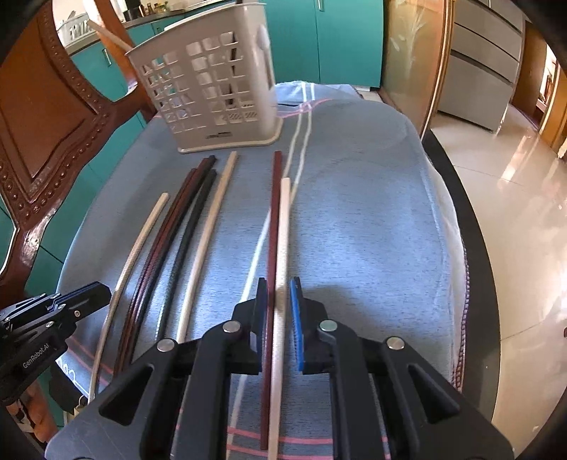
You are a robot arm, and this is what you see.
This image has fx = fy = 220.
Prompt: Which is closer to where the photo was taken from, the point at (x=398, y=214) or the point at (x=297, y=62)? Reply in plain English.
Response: Looks like the point at (x=398, y=214).

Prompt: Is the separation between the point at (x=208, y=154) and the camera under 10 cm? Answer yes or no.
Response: no

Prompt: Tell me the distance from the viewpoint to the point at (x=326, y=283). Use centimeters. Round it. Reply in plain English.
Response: 13 cm, roughly.

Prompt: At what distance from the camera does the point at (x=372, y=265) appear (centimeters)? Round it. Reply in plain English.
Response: Around 13 cm.

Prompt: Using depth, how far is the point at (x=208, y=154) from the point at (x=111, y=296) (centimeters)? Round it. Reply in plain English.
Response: Looks like 18 cm.

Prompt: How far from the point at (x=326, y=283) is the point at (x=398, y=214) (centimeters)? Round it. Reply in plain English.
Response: It comes to 8 cm.

